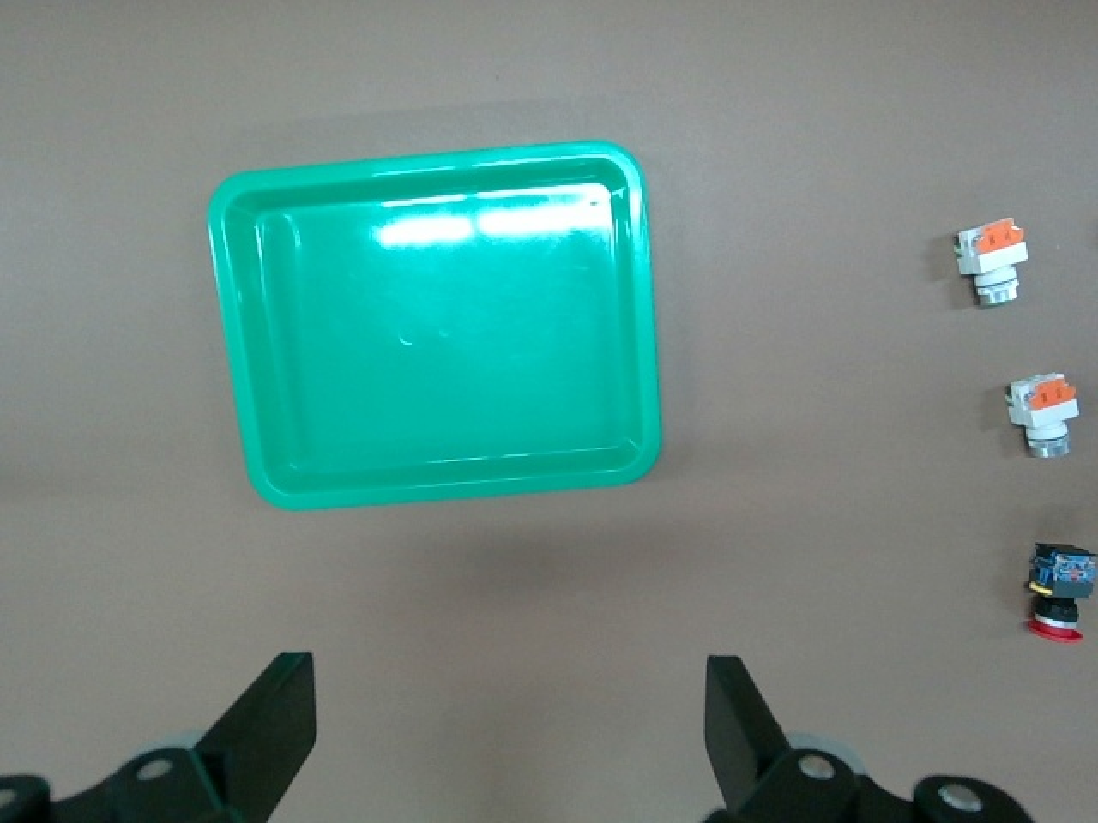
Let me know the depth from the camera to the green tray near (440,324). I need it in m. about 0.537 metres
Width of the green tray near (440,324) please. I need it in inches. about 13.0 inches
